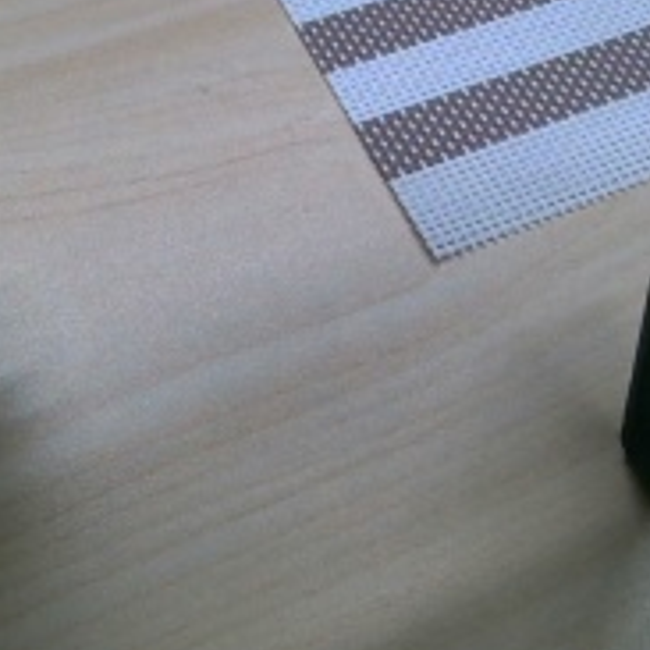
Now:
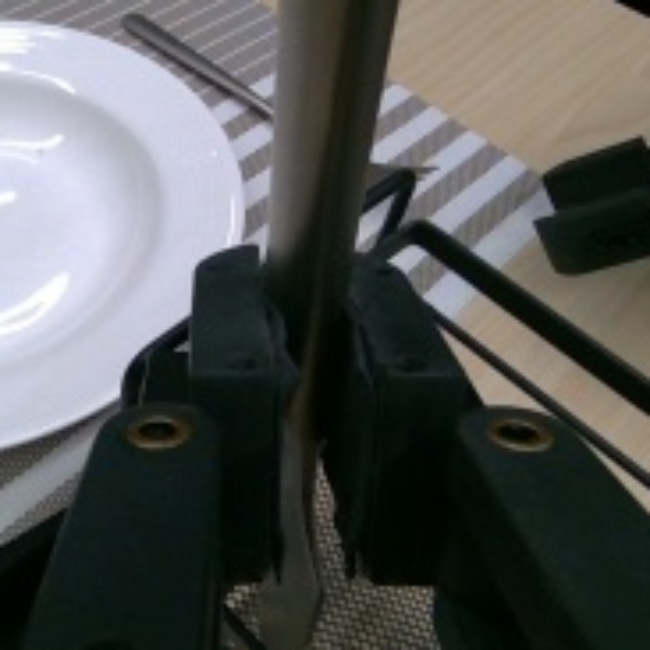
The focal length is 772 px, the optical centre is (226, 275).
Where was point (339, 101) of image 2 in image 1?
moved
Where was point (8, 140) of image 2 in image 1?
out of view
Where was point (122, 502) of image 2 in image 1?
on the gripper
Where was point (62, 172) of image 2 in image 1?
out of view
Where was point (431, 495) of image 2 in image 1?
on the gripper
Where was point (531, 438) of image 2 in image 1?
on the gripper
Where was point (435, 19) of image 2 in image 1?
out of view
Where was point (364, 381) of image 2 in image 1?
on the gripper
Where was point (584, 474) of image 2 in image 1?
on the gripper
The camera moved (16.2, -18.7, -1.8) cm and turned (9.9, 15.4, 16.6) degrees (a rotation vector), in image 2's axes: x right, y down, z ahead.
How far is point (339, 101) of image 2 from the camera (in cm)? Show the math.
In image 1: it moved, so can't triangulate
Estimated depth ~ 7.2 cm
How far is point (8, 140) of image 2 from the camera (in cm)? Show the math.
In image 1: out of view, so can't triangulate
Estimated depth ~ 33.0 cm
